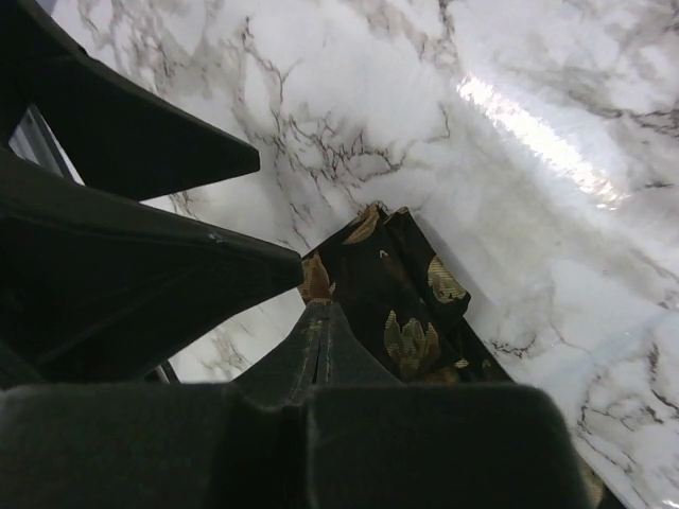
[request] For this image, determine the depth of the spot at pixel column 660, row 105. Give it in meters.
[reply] 0.150 meters
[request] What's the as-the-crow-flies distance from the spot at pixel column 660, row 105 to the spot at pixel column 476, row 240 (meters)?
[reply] 0.082 meters
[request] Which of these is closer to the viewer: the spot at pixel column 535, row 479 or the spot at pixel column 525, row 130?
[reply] The spot at pixel column 535, row 479
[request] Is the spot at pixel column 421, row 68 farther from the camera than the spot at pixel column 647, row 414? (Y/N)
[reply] Y
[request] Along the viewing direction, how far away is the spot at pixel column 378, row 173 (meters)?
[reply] 0.213 meters
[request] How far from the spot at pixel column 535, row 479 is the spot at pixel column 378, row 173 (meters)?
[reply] 0.193 meters
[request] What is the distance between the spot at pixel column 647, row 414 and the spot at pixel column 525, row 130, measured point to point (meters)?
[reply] 0.119 meters
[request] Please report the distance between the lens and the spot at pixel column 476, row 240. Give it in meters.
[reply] 0.187 meters
